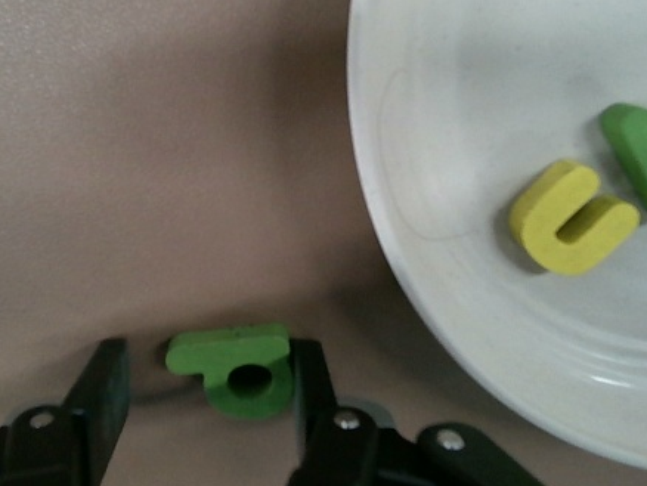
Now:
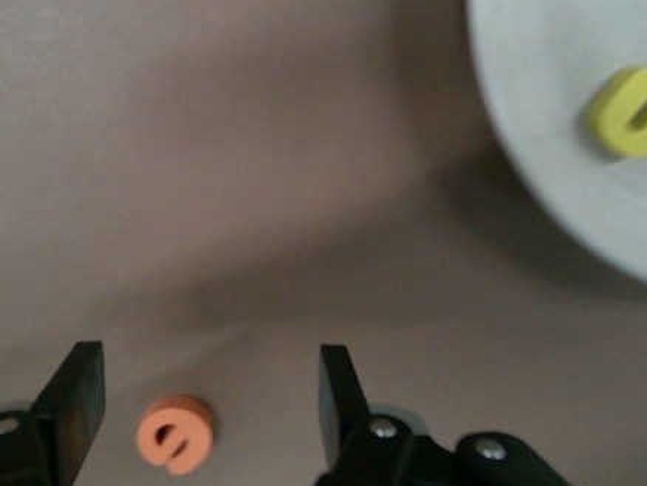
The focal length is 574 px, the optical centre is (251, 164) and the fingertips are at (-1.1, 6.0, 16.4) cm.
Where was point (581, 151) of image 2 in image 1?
[498, 257]
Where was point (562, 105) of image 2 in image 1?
[480, 196]
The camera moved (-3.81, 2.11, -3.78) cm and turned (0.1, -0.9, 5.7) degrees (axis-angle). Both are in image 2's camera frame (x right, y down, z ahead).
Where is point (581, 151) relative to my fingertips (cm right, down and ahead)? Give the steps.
Match in image 1: (498, 257)
Lens distortion: small
Without the rotation = (498, 257) rotated by (-0.1, 0.9, -5.7) degrees = (517, 233)
Disparity in y = 233 - 151 = 82 px
Pixels from centre = 233 - 164 = 69 px
Depth = (focal length × move down - pixels from centre × move ahead) / disparity = (574 × 2.11 - 69 × (-3.78)) / 82 = (1211.14 - (-260.82)) / 82 = 1471.96 / 82 = 18.0 cm
Right of the camera = (x - centre x) × depth / focal length = (581 - 251) × 18.0 / 574 = 10.3 cm
Down from the camera = (y - centre y) × depth / focal length = (151 - 164) × 18.0 / 574 = -0.4 cm
Offset = (right, down, depth) - fingertips = (10.3, -0.4, 18.0) - (-1.1, 6.0, 16.4) = (11.4, -6.4, 1.6) cm
If I closed now, would that point be between the fingertips? no
